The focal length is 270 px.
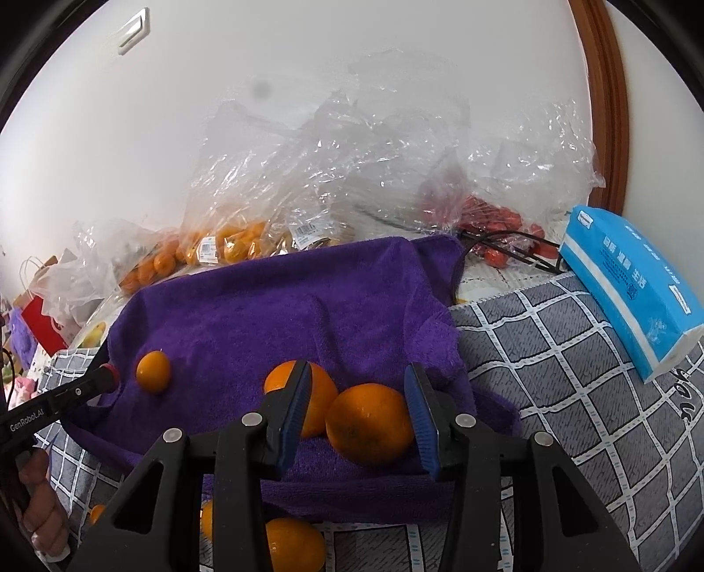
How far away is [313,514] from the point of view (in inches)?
3.86

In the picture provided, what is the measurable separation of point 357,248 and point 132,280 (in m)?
0.39

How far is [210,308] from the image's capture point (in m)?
0.26

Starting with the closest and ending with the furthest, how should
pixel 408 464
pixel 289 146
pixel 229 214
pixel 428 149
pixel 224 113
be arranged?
pixel 408 464 → pixel 428 149 → pixel 224 113 → pixel 289 146 → pixel 229 214

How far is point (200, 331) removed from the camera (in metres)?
0.23

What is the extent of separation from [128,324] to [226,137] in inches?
10.10

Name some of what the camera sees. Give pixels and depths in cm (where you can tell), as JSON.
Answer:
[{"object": "checked cloth", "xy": [549, 352], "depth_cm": 15.2}, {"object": "purple towel", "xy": [286, 308], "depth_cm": 23.9}, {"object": "blue tissue pack", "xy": [634, 290]}]

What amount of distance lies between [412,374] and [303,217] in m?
0.23

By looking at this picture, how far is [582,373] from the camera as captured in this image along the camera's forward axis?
0.417 ft

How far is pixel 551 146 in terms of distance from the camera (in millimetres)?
231

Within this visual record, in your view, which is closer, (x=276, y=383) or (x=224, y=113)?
(x=276, y=383)

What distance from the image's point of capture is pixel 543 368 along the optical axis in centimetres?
14.6

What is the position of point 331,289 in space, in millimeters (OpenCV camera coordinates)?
(-24, -10, 247)

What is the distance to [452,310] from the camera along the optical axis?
0.21 m

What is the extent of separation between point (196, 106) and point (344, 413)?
0.47 m

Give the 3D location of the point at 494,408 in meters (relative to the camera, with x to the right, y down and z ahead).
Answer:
(0.076, 0.060, 0.127)

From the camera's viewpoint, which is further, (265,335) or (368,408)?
(265,335)

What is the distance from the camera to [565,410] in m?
0.12
